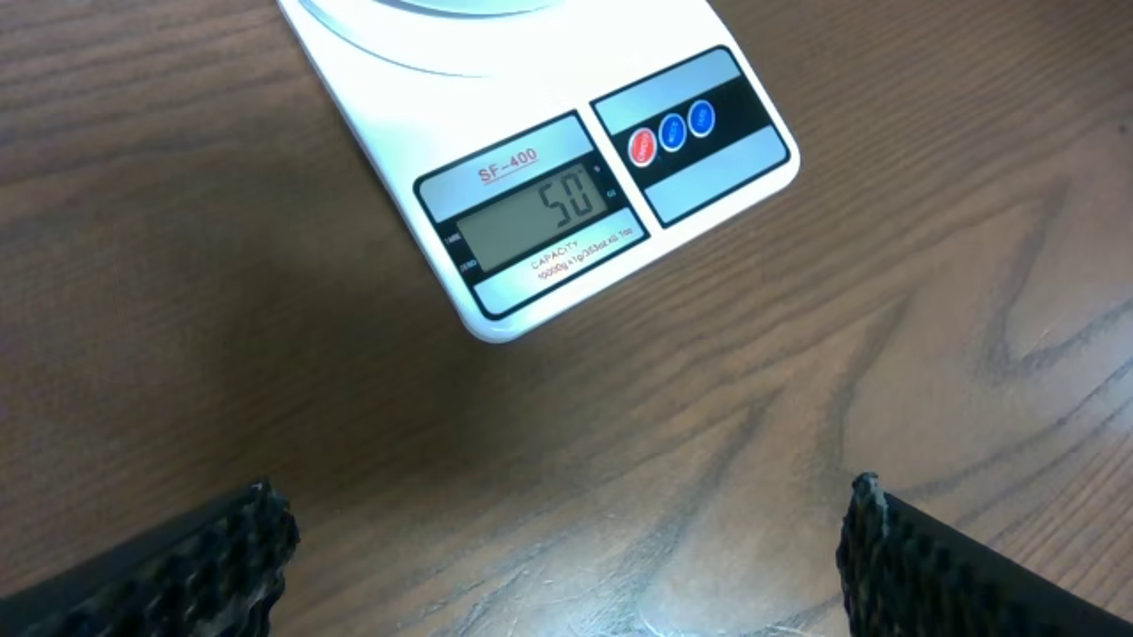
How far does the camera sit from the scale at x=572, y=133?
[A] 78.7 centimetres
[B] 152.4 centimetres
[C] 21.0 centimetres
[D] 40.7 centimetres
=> C
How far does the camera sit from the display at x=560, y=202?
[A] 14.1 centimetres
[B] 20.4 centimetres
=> B
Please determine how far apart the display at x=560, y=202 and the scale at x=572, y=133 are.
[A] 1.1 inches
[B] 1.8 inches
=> A
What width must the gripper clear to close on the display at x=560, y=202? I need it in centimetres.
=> 2.1 centimetres
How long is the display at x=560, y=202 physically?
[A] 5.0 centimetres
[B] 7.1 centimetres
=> A
